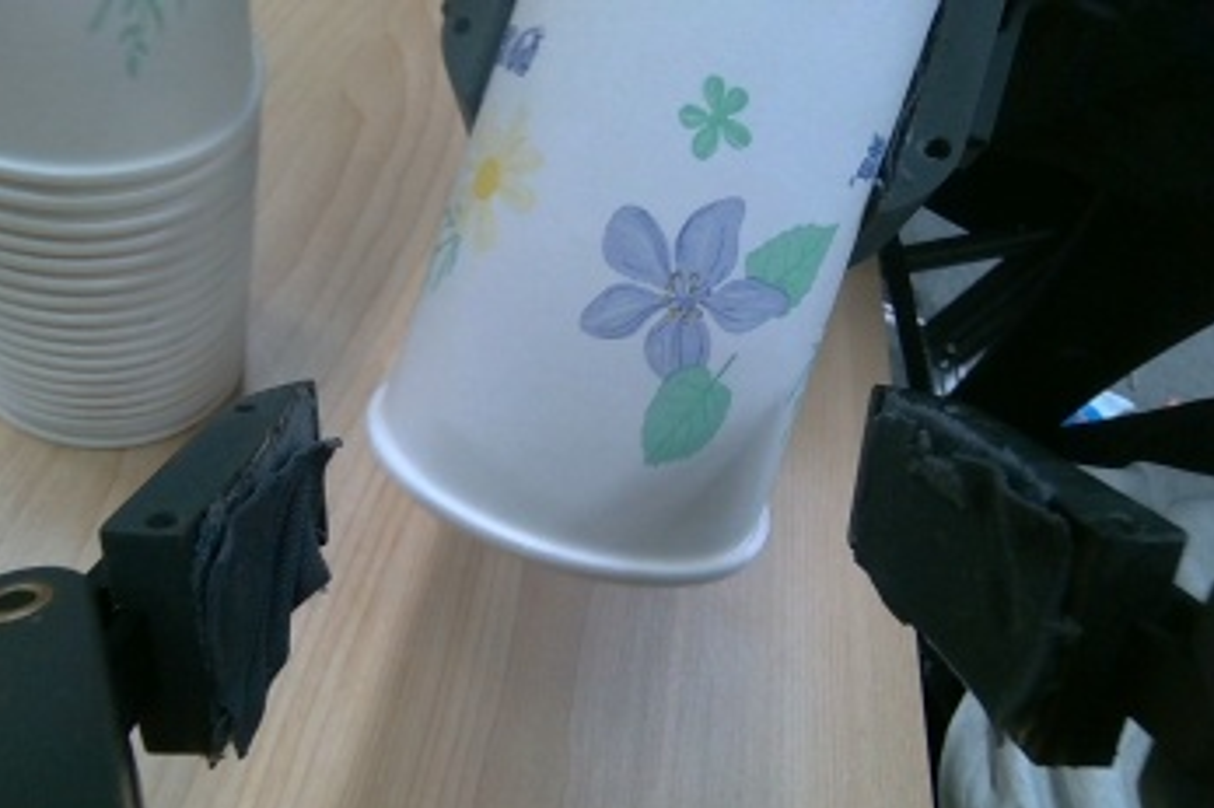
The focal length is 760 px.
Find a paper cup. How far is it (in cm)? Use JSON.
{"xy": [582, 407], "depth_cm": 9.8}
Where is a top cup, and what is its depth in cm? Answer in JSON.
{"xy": [47, 89], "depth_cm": 11.6}
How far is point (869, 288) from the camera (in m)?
0.352
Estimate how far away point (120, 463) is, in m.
0.201
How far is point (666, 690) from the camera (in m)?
0.216
